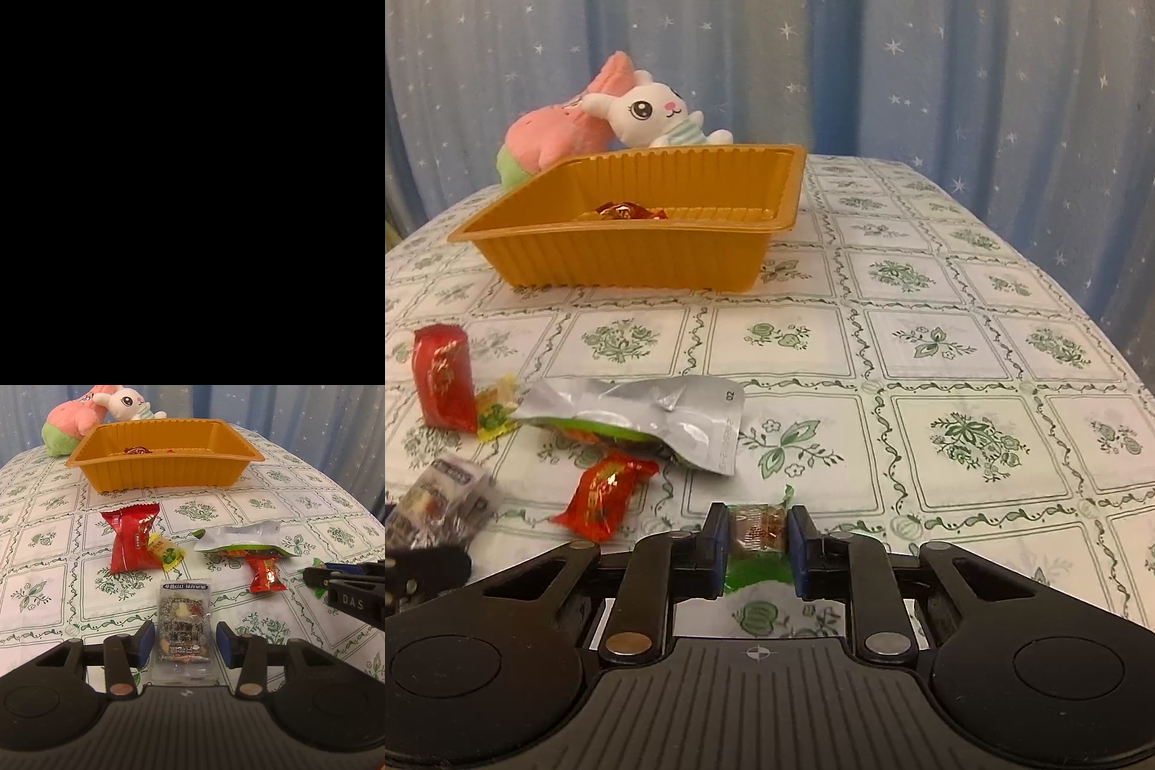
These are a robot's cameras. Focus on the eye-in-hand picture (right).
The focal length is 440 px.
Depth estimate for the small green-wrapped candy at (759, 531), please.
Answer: 120 mm
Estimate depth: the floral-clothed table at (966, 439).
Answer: 205 mm
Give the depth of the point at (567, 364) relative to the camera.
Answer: 247 mm
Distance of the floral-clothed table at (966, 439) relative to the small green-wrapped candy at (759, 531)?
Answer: 133 mm
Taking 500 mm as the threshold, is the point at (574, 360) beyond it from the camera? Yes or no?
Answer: no
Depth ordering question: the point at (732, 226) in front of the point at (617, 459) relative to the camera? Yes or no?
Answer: no
